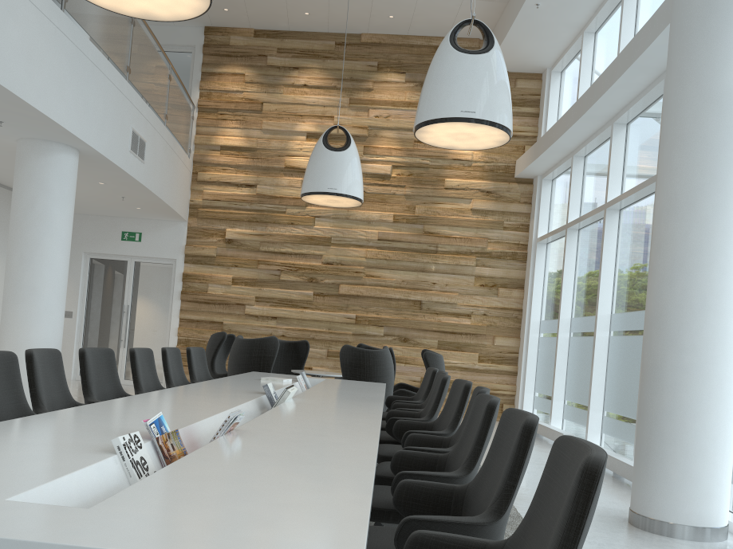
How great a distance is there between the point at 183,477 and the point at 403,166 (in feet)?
36.6

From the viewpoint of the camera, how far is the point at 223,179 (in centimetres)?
1301

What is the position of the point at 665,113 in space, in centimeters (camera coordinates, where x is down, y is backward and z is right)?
(-119, -545, 223)

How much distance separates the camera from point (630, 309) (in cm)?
834

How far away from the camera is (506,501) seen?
2.32 m

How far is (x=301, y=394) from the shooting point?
536 cm

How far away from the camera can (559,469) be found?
6.12 ft

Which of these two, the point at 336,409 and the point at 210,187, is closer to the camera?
the point at 336,409

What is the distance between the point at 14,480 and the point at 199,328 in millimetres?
11242

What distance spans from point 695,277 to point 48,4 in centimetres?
620

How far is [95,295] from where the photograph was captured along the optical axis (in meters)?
13.2

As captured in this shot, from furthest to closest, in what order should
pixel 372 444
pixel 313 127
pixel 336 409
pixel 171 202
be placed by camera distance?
pixel 313 127, pixel 171 202, pixel 336 409, pixel 372 444

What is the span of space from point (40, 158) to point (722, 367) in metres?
6.99

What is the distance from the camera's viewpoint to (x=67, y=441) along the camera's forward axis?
2.44 metres

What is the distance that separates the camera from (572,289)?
10.6 meters

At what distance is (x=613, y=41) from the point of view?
1008cm

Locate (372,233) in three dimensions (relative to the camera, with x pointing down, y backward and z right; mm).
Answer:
(-732, -12736, 112)

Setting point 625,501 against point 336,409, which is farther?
point 625,501

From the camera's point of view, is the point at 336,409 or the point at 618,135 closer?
the point at 336,409

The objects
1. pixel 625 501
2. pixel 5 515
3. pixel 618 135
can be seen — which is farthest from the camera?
pixel 618 135

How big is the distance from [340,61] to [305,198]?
4.27 m

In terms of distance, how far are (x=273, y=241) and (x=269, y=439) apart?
10100 mm

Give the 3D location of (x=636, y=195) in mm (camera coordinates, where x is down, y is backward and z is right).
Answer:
(-896, -8278, 3096)
